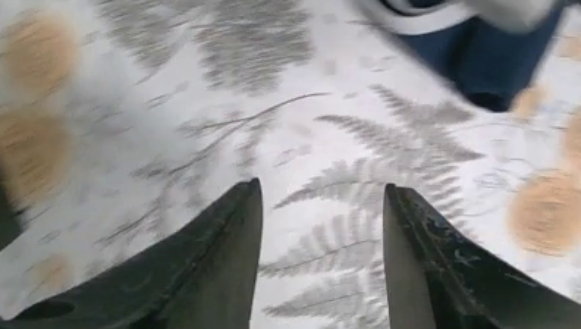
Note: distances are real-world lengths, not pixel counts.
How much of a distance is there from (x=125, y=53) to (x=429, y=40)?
0.130m

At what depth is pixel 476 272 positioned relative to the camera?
0.295 feet

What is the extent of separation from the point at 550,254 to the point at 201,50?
189 mm

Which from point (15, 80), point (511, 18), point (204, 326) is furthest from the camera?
point (15, 80)

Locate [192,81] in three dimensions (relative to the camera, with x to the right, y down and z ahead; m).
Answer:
(-0.041, -0.035, 0.269)

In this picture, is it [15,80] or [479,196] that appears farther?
[479,196]

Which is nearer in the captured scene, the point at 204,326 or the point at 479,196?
the point at 204,326

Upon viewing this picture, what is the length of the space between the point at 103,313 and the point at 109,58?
20.5cm

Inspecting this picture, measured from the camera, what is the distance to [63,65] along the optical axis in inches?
10.31

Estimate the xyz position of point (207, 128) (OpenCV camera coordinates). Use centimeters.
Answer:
(-3.5, -1.6, 27.2)

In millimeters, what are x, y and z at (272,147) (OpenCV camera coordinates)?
(-7, -8, 276)

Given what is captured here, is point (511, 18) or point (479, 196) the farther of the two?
point (479, 196)

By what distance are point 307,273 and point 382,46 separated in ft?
0.350

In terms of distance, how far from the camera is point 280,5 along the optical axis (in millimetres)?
268

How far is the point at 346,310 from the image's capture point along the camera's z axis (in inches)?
11.44

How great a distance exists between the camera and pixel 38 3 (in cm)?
25.7

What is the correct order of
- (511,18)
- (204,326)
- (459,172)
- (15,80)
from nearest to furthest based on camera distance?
(204,326) < (511,18) < (15,80) < (459,172)

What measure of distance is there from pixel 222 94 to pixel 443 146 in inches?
4.03

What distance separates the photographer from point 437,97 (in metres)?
0.282

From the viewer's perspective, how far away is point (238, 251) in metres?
0.124

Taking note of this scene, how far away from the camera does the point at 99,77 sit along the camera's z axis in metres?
0.264

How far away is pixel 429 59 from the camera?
0.275 meters

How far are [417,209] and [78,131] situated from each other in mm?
185
